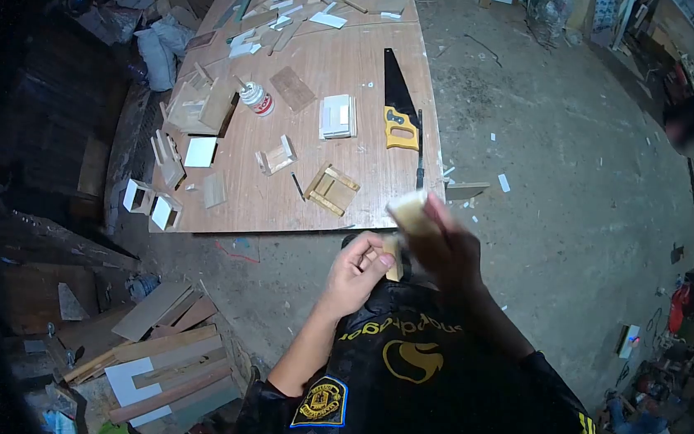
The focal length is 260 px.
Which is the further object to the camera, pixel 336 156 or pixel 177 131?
pixel 177 131

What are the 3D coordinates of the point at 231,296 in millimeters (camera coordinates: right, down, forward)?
(-843, 564, 1638)

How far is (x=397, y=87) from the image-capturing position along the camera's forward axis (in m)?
0.74

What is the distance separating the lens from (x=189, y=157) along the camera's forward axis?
85.8 centimetres

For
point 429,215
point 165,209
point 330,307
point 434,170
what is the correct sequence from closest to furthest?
point 429,215 → point 330,307 → point 434,170 → point 165,209

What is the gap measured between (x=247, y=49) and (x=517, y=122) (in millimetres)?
1695

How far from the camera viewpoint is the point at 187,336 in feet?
4.34

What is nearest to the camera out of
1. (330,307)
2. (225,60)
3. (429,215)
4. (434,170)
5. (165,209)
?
(429,215)

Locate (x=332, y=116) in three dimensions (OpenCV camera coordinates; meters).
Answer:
(-0.049, -0.303, 0.728)

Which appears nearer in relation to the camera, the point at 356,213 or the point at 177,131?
the point at 356,213

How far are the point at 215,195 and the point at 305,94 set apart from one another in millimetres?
473

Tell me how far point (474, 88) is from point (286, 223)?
1.53m

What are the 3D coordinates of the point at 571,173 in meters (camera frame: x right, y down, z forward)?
(1.613, -0.323, 1.295)

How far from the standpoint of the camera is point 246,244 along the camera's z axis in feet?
5.37

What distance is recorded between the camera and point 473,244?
283 mm

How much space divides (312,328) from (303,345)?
0.04 meters

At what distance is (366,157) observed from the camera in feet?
2.45

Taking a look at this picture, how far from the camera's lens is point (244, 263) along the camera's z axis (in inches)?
64.47

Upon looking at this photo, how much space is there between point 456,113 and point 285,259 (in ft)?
4.74

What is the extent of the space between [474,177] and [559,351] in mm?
1547

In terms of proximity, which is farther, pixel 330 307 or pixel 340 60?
pixel 340 60

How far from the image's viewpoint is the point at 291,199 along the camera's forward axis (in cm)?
78.0

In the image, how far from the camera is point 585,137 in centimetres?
129.0
